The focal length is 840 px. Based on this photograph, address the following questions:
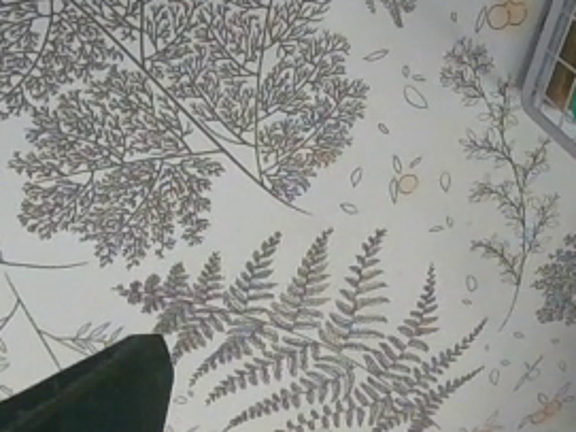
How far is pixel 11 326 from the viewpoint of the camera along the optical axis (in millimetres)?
271

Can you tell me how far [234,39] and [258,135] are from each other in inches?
1.22

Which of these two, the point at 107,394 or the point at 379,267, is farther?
the point at 379,267

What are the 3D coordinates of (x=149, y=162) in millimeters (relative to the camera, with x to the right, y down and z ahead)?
(-39, -15, 252)

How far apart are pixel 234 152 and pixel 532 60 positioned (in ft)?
0.33

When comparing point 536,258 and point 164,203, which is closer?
point 164,203

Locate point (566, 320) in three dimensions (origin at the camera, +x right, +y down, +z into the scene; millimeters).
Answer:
(119, 45, 345)

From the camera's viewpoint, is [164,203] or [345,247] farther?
[345,247]

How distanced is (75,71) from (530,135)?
0.15m

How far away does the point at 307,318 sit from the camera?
30.3 centimetres

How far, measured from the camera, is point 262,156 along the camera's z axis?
26.1 centimetres

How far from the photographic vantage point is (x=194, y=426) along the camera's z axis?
0.32m

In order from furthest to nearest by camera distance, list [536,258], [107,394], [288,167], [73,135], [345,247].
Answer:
[536,258] → [345,247] → [288,167] → [73,135] → [107,394]

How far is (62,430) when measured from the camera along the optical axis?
110 millimetres

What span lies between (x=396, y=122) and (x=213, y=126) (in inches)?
2.27

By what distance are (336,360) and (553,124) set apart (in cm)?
12.3

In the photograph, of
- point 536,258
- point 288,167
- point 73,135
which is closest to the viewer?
point 73,135

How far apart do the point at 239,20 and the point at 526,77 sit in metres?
0.10

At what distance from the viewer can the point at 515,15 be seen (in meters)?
0.26

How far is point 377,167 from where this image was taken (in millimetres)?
274

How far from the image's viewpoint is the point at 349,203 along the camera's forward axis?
0.28m

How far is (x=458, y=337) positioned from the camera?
1.085ft

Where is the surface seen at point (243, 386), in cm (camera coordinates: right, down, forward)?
(-1.6, 6.3, 31.3)
